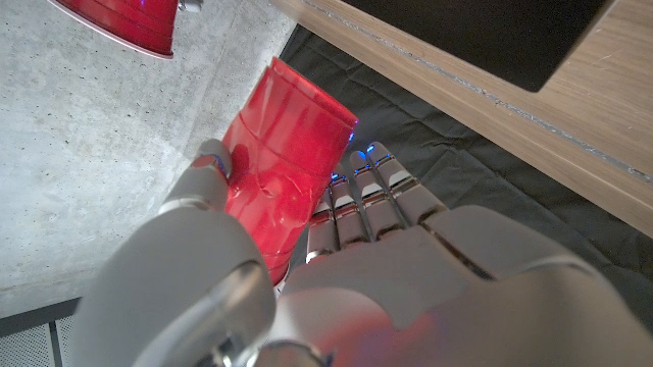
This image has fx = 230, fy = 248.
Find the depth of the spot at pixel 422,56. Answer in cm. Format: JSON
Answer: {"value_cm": 40.0}
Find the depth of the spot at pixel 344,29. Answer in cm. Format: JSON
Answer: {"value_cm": 56.7}
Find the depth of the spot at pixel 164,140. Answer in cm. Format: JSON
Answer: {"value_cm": 95.7}
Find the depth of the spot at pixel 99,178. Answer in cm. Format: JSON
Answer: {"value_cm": 88.2}
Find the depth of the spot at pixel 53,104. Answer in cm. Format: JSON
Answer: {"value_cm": 67.9}
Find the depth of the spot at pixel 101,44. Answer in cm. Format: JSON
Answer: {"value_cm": 66.9}
